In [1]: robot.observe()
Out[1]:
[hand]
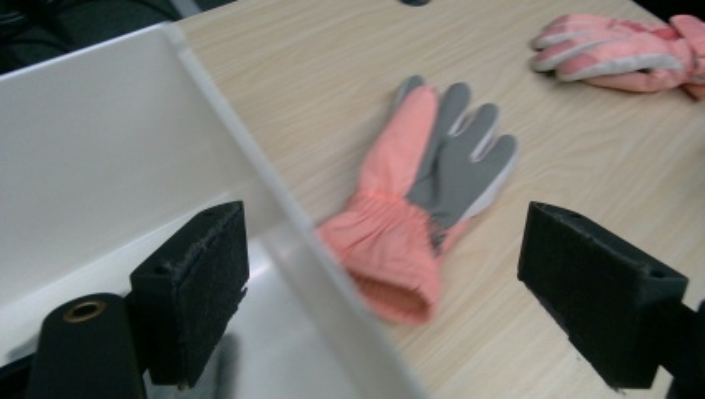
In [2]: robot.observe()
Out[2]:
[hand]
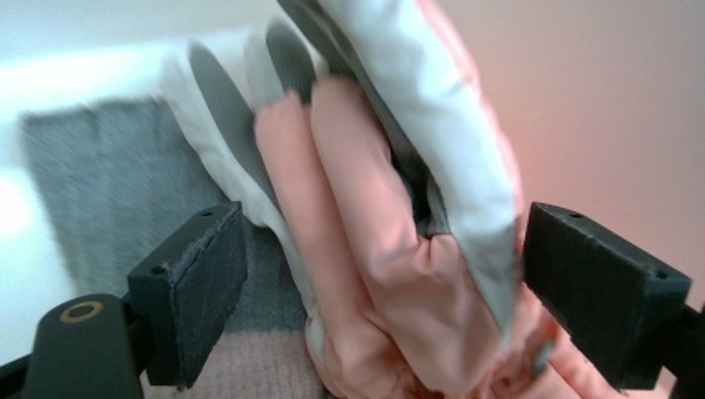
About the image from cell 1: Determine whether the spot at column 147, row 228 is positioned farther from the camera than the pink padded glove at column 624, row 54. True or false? False.
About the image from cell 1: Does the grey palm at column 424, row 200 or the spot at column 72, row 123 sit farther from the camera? The grey palm at column 424, row 200.
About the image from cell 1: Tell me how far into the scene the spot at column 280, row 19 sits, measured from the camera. ~0.387 m.
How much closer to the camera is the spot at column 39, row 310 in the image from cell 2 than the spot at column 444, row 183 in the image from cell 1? 0.131 m.
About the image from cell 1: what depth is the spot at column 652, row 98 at ~0.384 m.
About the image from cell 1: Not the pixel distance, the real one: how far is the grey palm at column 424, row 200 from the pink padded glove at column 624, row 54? ~0.260 m.
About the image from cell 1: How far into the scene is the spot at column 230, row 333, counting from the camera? ~0.240 m.
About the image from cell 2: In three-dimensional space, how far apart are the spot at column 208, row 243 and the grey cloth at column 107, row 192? ~0.109 m.
